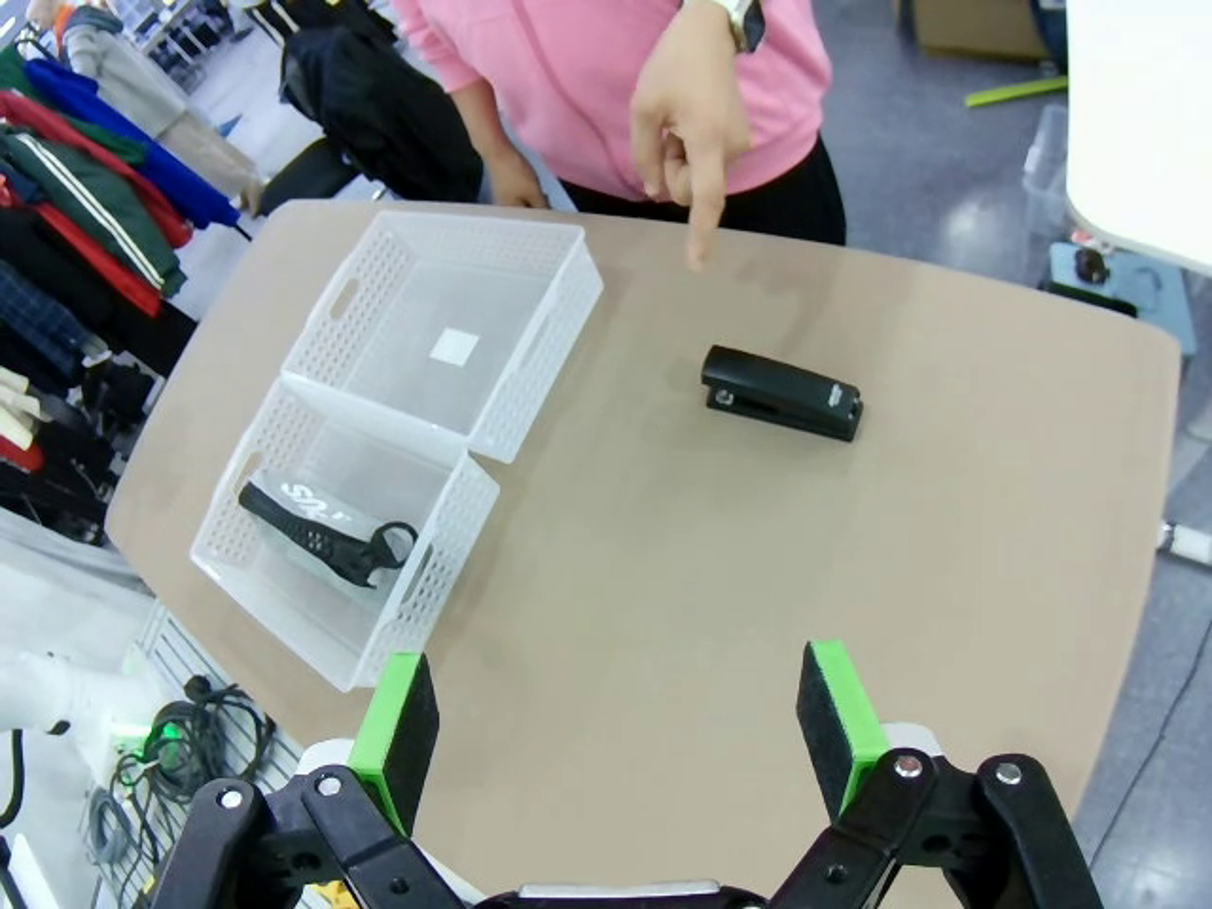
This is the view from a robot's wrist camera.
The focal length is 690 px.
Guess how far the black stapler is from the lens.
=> approximately 47.6 centimeters
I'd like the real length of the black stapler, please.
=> approximately 11.6 centimeters
